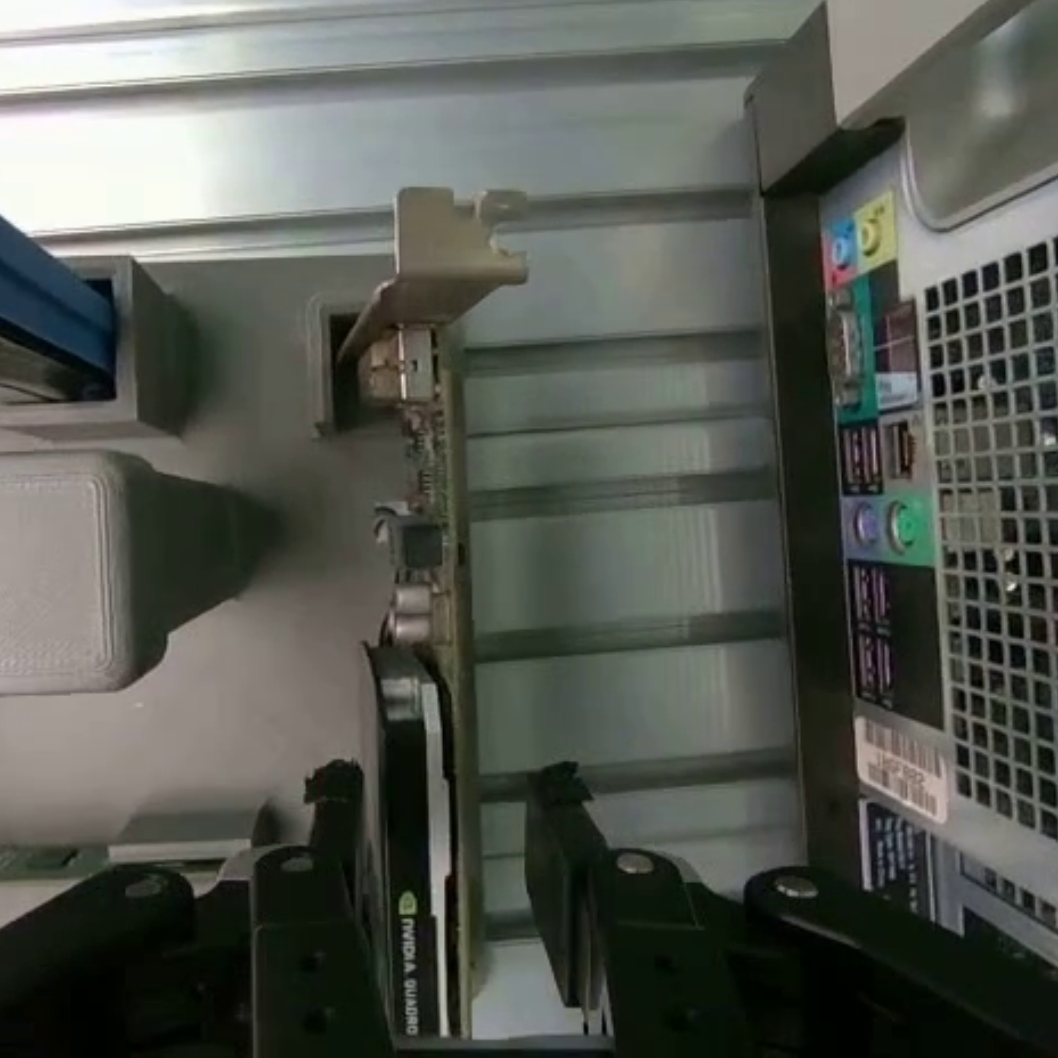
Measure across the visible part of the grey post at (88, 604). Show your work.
Real span: about 2.8 cm
Edges: (82, 449), (92, 691)
Span in pixels = sqrt((92 - 82)^2 + (691 - 449)^2) = 242 px
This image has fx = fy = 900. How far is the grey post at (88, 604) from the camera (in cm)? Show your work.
Distance from the camera = focal length * real span / span in pixels = 900 * 2.8 / 242 = 10.4 cm
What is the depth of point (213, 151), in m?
0.25
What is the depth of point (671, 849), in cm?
25.1
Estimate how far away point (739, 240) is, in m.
0.25
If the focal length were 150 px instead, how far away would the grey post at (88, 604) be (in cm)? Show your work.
Distance from the camera = focal length * real span / span in pixels = 150 * 2.8 / 242 = 1.7 cm
